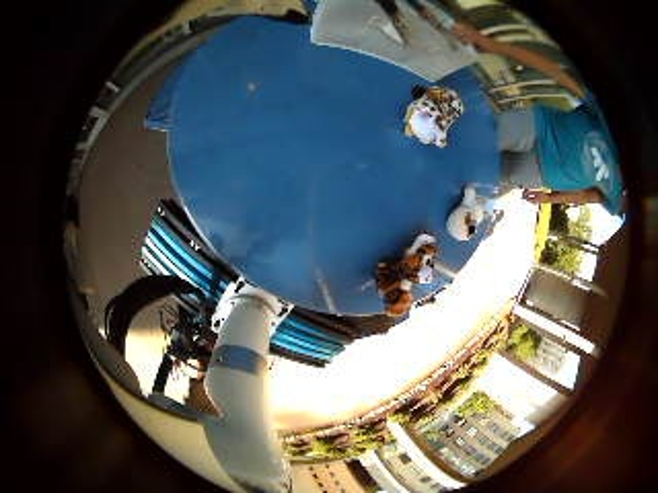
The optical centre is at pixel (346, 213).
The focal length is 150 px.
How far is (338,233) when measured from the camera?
269mm

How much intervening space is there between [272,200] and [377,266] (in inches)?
9.26

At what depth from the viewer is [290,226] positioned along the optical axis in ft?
0.79

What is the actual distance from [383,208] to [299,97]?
9.83 inches

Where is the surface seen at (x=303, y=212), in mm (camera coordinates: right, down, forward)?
(-64, -25, 242)

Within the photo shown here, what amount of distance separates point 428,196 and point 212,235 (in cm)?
43.0

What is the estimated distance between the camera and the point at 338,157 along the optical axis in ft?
0.80

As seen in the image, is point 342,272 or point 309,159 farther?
point 342,272

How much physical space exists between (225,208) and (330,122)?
0.717 ft

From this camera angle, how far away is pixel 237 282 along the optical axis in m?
0.27

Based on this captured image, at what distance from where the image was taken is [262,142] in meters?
0.20

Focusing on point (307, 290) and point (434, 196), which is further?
point (434, 196)

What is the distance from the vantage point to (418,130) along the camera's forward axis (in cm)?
24.2

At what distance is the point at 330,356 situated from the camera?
1.264 feet

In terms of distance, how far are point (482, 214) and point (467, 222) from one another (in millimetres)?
72

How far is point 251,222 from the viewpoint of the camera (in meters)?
0.22

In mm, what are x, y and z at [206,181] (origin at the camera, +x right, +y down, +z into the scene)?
(-210, -72, 181)

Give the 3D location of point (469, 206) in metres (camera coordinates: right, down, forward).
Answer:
(0.323, -0.056, 0.321)

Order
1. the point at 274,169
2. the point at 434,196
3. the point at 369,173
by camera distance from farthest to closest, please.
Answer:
1. the point at 434,196
2. the point at 369,173
3. the point at 274,169

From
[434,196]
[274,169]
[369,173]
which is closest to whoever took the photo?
[274,169]

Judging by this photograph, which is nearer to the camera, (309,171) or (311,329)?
(309,171)

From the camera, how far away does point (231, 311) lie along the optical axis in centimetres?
25.2

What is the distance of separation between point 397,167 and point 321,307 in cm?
31.7
